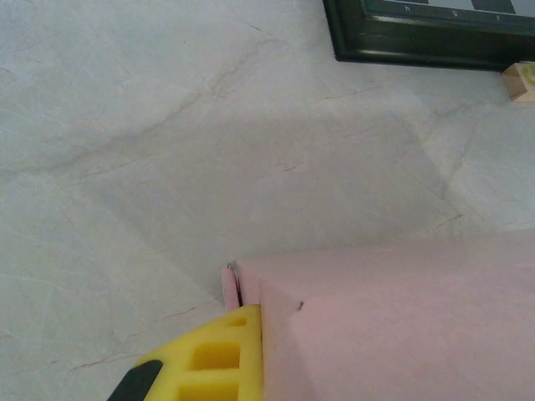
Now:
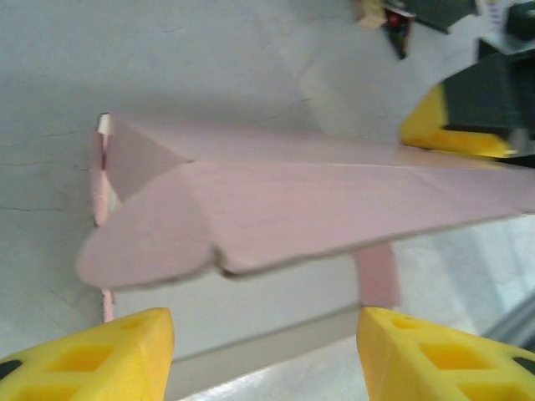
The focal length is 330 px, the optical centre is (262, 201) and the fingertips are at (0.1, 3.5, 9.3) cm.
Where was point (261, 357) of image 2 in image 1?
out of view
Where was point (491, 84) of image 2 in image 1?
out of view
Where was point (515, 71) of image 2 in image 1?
out of view
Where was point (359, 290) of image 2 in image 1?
out of view
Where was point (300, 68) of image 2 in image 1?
[445, 176]
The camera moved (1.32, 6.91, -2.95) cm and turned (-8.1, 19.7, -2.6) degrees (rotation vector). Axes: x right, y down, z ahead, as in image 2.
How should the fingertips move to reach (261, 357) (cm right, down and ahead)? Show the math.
In image 1: out of view, so can't triangulate
Depth by eye ≈ 22.1 cm
Right of the camera = (x - centre x) × depth / focal length = (261 - 262) × 22.1 / 330 = -0.1 cm
Down from the camera = (y - centre y) × depth / focal length = (357 - 201) × 22.1 / 330 = 10.4 cm
From the fingertips = (right, down, depth) - fingertips = (-0.1, 10.4, 22.1) - (0.1, 3.5, 9.3) = (-0.2, 6.9, 12.8) cm
Would the fingertips close on that exact spot? no
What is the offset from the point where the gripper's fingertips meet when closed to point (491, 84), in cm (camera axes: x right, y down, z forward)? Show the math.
In image 1: out of view, so can't triangulate
Depth by eye ≈ 18.3 cm
Right of the camera ≈ 12.9 cm
Down from the camera ≈ -6.6 cm
From the fingertips = (right, down, depth) - fingertips = (12.9, -6.6, 18.3) - (0.1, 3.5, 9.3) = (12.8, -10.1, 9.0) cm
Would the fingertips close on that exact spot? no
